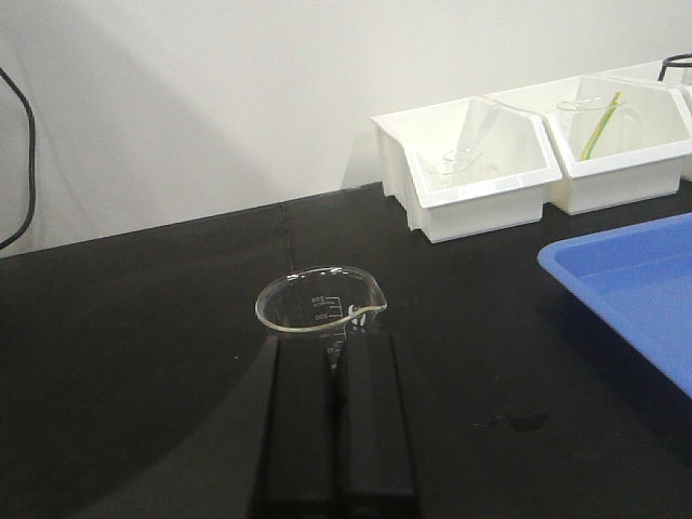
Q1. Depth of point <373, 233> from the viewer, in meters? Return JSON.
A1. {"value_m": 0.661}

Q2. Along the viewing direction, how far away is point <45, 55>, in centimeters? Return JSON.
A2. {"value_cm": 71.3}

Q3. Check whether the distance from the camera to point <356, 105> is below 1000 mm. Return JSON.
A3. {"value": true}

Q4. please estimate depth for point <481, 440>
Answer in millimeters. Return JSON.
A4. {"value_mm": 339}

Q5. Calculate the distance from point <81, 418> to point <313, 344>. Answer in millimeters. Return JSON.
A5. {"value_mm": 391}

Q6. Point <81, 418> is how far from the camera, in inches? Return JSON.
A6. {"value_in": 16.7}

